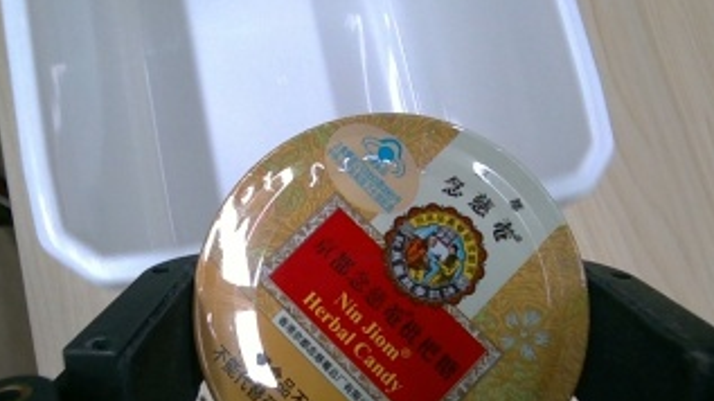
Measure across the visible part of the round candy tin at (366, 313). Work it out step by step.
True span ~ 6.5 cm
Endpoints: (197, 313), (586, 313)
Span in pixels = 586 - 197 = 389 px
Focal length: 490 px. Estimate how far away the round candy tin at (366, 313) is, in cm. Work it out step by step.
Distance = focal length * true span / span in pixels = 490 * 6.5 / 389 = 8.2 cm
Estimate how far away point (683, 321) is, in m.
0.07
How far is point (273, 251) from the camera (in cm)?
8.0
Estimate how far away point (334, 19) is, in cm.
29.6
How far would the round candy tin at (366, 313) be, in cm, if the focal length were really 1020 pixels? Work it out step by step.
Distance = focal length * true span / span in pixels = 1020 * 6.5 / 389 = 17.0 cm
